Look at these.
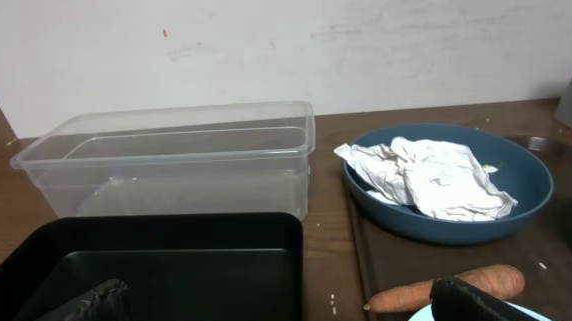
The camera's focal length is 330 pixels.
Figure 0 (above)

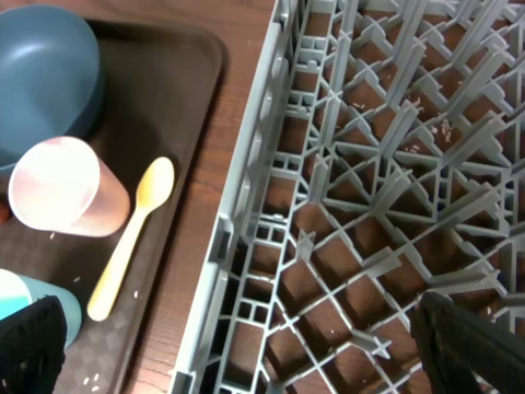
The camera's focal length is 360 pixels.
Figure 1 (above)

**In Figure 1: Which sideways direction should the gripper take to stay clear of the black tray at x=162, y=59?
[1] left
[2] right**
2

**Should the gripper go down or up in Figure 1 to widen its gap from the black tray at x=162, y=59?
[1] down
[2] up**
1

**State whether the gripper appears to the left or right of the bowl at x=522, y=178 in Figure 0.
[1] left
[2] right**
1

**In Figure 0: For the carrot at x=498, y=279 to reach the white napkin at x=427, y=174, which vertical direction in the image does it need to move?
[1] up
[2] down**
1

